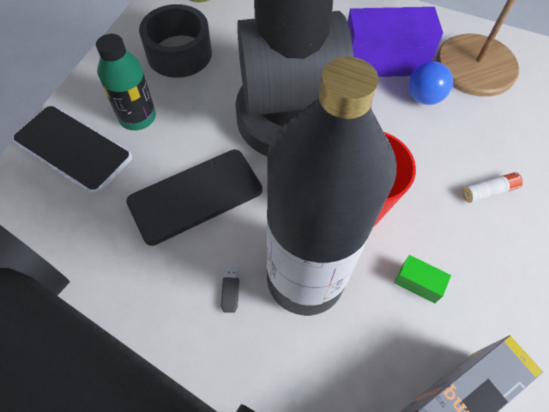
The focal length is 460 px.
Prompt: Measure the block at (423,279) to the battery at (492,187), straight line.
Response: 15.9 cm

Prompt: How far off is the phone at (73,148) from whoever took this picture?
Response: 58.5 cm

Prompt: Give me the range from the camera to the battery at (492,187).
Response: 55.3 cm

Prompt: Given 20 cm, is the bottle at (326,189) nearer the camera than that?
Response: nope

Prompt: How far does the spot at pixel (214,205) sit from the spot at pixel (110,401)?
Response: 36.5 cm

Prompt: Work out which of the block at (423,279) and the spot at pixel (388,76) is closer to the camera.
Response: the block at (423,279)

Prompt: Estimate the distance from the camera to the spot at pixel (214,205).
Response: 54.9 cm

